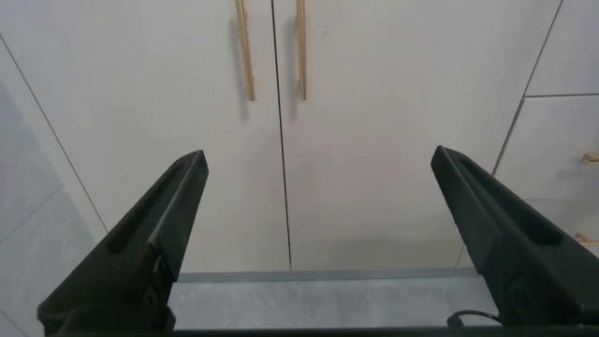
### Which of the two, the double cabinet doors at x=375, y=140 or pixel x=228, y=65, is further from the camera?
The more distant is the double cabinet doors at x=375, y=140.

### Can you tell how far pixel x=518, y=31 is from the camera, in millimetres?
Approximately 418mm.

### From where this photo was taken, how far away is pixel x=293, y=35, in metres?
0.417m.

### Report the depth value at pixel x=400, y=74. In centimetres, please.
Around 45.0cm.

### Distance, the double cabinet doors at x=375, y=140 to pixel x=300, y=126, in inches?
Around 5.1in.

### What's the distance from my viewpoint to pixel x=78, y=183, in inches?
22.1in or so.

